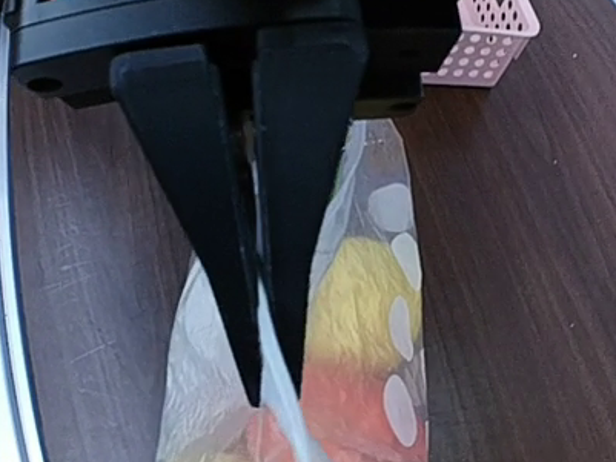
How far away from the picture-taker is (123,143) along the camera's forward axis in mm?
409

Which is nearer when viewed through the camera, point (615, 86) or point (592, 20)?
point (615, 86)

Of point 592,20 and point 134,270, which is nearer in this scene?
point 134,270

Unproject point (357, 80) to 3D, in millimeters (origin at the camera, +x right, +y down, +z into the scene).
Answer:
(9, -28, 93)

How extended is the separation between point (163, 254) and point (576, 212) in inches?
13.52

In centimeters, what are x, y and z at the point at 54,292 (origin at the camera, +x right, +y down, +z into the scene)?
(-18.9, 4.4, 35.6)

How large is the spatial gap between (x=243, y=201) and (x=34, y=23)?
57 mm

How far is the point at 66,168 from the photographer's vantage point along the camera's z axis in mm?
398

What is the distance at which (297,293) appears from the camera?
104 mm

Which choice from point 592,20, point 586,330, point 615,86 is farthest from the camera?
point 592,20

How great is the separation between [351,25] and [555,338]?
351 mm

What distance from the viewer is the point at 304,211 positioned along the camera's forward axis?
0.10 meters

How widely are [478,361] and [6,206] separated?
0.39m

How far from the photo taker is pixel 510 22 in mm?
415

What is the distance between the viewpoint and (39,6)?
0.293ft

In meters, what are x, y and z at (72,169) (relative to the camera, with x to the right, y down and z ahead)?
(-0.192, -0.053, 0.398)

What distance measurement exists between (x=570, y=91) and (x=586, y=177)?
10.1cm

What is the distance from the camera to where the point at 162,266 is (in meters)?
0.37

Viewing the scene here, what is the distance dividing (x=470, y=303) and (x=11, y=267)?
35.3cm

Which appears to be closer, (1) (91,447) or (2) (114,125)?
(1) (91,447)

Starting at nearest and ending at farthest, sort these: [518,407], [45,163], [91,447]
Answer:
[91,447] < [518,407] < [45,163]

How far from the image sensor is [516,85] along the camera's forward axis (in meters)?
0.47

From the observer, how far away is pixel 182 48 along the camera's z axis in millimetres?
90
